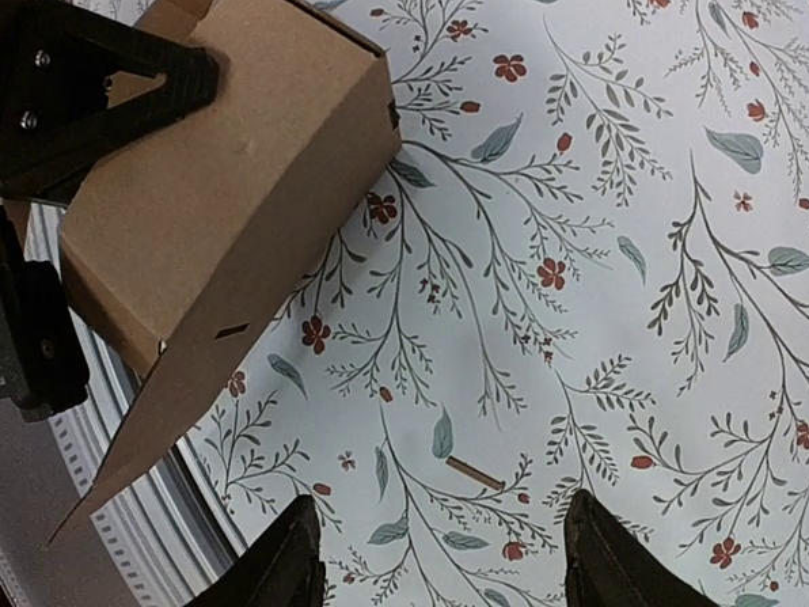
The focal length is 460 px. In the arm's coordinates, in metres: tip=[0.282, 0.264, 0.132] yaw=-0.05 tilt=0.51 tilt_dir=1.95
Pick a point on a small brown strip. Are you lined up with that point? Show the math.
Small brown strip: at (463, 467)
Going straight down, the gripper lands at: (499, 397)
Offset right in the image ≈ -0.018 m
Offset up in the image ≈ -0.037 m
Image right, in the arm's axes = (cos(yaw), sin(yaw)) = (cos(-0.05), sin(-0.05)) = (0.999, -0.050)
Image up, in the arm's axes = (-sin(yaw), cos(yaw)) = (0.050, 0.999)
Move = offset right × image right + offset up × image up = -0.018 × (0.999, -0.050) + (-0.037) × (0.050, 0.999) = (-0.020, -0.036) m
Target = tip + move = (0.282, 0.264) + (-0.020, -0.036) = (0.262, 0.228) m
Distance to move = √((-0.020)² + (-0.036)²) = 0.041 m
Lined up (within 0.02 m)? 0.041 ≥ 0.02, so no
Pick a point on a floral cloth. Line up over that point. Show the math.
Floral cloth: at (595, 287)
Going straight down, the gripper lands at: (499, 397)
Offset right in the image ≈ 0.046 m
Offset up in the image ≈ 0.050 m
Image right, in the arm's axes = (cos(yaw), sin(yaw)) = (cos(-0.05), sin(-0.05)) = (0.999, -0.050)
Image up, in the arm's axes = (-sin(yaw), cos(yaw)) = (0.050, 0.999)
Move = offset right × image right + offset up × image up = 0.046 × (0.999, -0.050) + 0.050 × (0.050, 0.999) = (0.048, 0.048) m
Target = tip + move = (0.282, 0.264) + (0.048, 0.048) = (0.330, 0.312) m
Distance to move = √(0.048² + 0.048²) = 0.068 m
Lined up before the move (within 0.02 m)? 0.068 ≥ 0.02, so no
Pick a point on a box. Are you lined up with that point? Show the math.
Box: at (192, 232)
Going straight down, the gripper lands at: (499, 397)
Offset right in the image ≈ -0.078 m
Offset up in the image ≈ 0.069 m
Image right, in the arm's axes = (cos(yaw), sin(yaw)) = (cos(-0.05), sin(-0.05)) = (0.999, -0.050)
Image up, in the arm's axes = (-sin(yaw), cos(yaw)) = (0.050, 0.999)
Move = offset right × image right + offset up × image up = -0.078 × (0.999, -0.050) + 0.069 × (0.050, 0.999) = (-0.074, 0.073) m
Target = tip + move = (0.282, 0.264) + (-0.074, 0.073) = (0.208, 0.337) m
Distance to move = √((-0.074)² + 0.073²) = 0.104 m
Lined up (within 0.02 m)? 0.104 ≥ 0.02, so no
